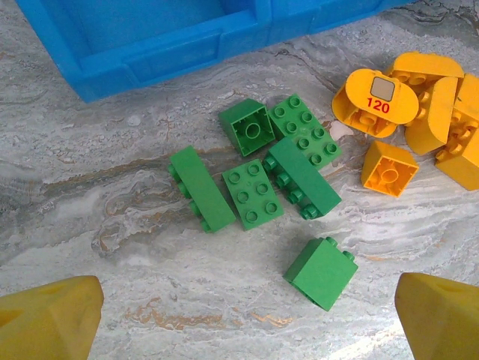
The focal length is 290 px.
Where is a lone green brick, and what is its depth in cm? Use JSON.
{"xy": [320, 273], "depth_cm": 20.4}
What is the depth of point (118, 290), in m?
0.22
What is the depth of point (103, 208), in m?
0.23
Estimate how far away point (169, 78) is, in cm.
23.6
